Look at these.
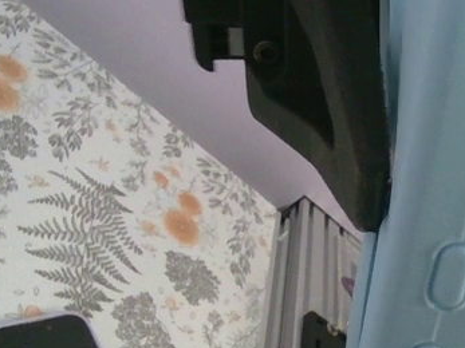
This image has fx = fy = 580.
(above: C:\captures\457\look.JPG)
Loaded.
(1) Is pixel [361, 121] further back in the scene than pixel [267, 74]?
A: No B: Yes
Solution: A
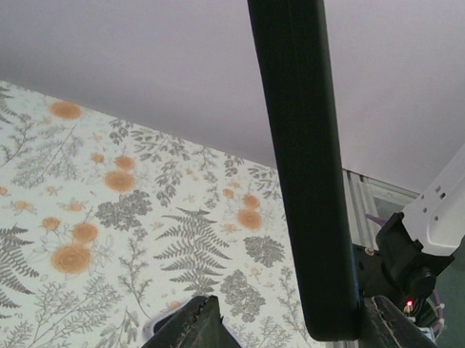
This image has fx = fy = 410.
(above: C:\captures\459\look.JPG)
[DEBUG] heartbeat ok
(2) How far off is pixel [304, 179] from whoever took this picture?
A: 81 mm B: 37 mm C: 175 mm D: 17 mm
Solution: A
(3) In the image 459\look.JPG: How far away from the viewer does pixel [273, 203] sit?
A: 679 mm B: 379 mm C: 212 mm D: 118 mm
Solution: A
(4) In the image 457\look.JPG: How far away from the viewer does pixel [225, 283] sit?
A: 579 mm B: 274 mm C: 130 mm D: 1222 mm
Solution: A
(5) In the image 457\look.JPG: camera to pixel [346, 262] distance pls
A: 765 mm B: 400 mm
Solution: A
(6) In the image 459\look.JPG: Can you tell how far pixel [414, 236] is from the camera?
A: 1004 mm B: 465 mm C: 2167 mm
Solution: B
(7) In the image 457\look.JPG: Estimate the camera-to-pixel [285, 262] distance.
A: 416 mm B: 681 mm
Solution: B
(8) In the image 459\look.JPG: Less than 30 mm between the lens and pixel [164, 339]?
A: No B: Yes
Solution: A
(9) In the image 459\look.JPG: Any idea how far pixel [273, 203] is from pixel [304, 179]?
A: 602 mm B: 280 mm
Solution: A
